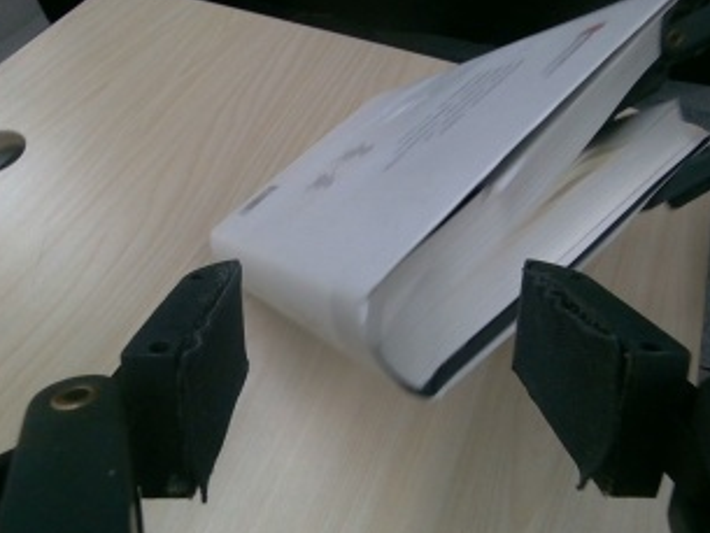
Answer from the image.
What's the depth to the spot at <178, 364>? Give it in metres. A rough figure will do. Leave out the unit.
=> 0.07
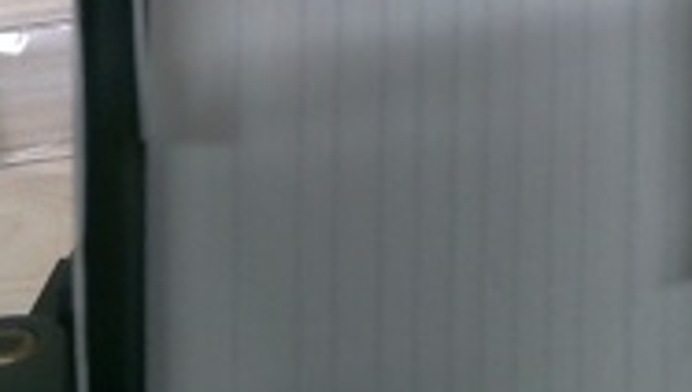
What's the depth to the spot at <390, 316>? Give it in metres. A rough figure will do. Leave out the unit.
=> 0.06
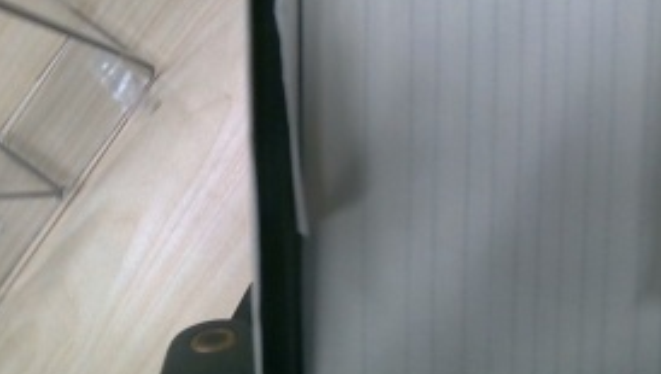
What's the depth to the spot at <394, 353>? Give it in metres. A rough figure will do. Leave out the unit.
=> 0.06
